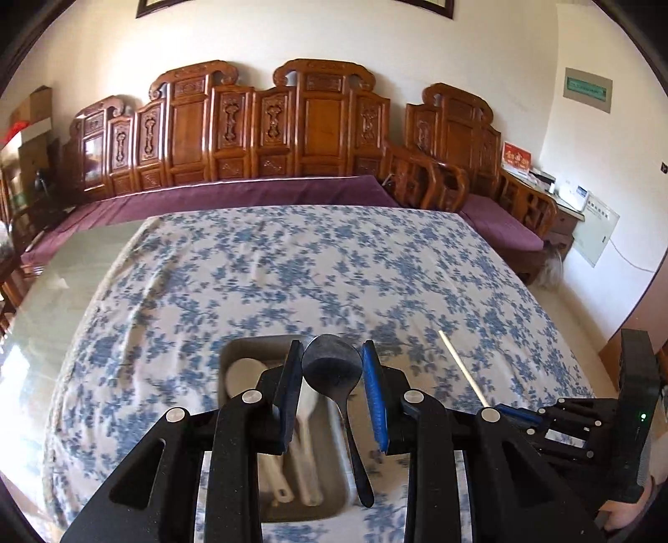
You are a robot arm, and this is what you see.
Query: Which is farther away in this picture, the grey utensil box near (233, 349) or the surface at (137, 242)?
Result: the surface at (137, 242)
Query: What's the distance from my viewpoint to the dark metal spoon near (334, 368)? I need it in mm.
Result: 120 mm
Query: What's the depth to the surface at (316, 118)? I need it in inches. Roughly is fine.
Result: 43 in
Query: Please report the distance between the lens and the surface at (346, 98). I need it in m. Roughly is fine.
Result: 1.06 m
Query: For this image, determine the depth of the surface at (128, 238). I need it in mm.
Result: 521 mm
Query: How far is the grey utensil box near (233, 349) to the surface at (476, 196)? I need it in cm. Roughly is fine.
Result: 156 cm
